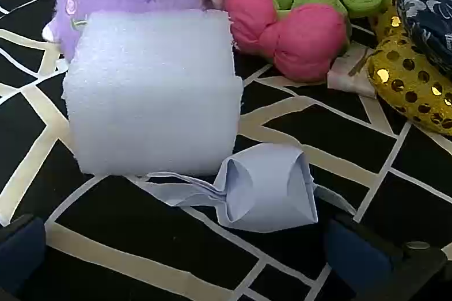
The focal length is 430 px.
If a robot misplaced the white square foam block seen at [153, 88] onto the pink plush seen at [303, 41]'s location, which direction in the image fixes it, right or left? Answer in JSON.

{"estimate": "left"}

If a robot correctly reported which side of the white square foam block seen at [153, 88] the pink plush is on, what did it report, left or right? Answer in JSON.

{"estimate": "right"}

